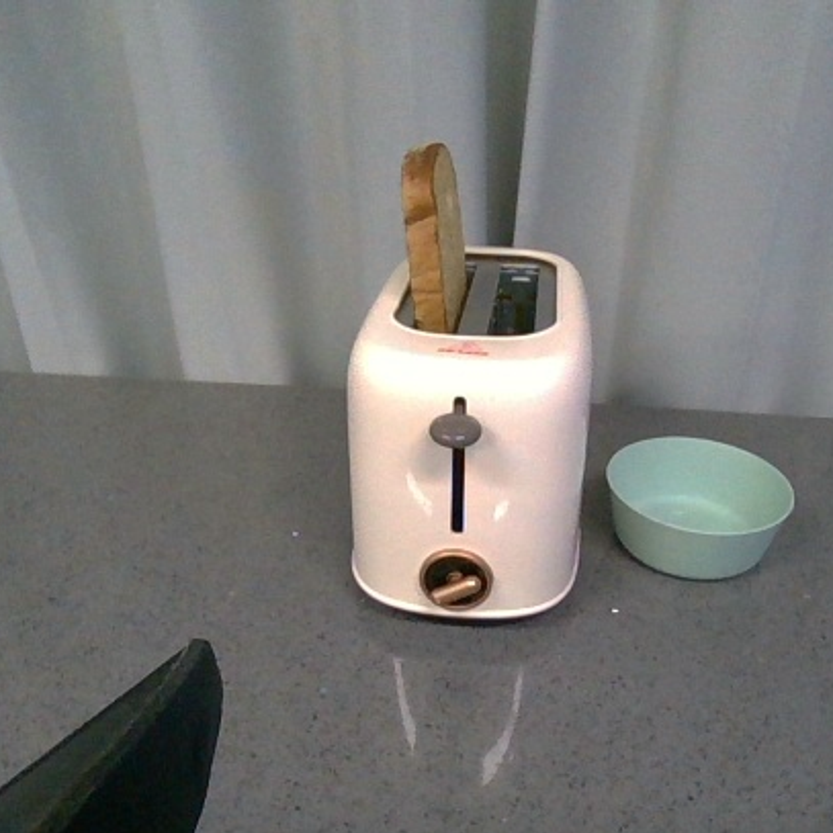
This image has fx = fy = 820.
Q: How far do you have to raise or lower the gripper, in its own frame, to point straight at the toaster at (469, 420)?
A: down 8.7 cm
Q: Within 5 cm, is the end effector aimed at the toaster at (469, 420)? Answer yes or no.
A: no
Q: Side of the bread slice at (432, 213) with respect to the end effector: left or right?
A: left
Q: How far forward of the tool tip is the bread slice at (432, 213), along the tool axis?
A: 36.7 cm
